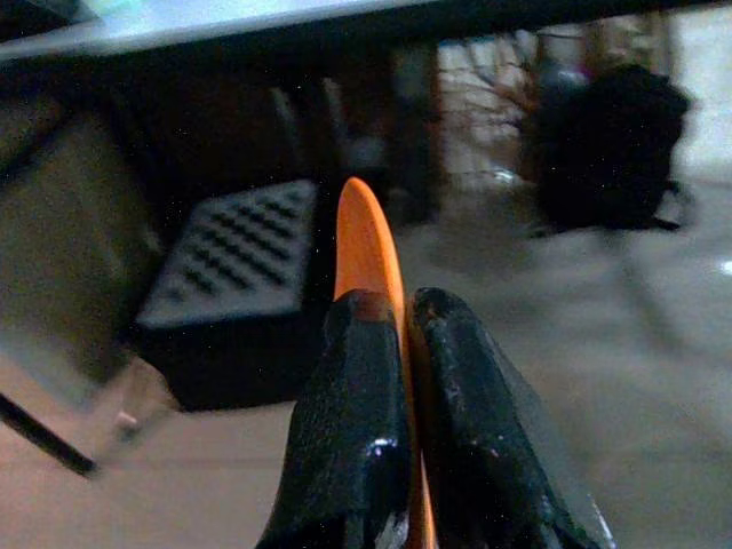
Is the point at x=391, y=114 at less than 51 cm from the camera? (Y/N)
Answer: N
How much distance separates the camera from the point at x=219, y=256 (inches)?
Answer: 34.6 in
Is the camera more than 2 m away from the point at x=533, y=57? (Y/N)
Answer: N
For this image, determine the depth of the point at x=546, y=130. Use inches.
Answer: 40.2 in
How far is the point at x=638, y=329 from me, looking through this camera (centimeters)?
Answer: 85.0 cm
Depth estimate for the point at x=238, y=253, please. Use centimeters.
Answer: 87.6 cm
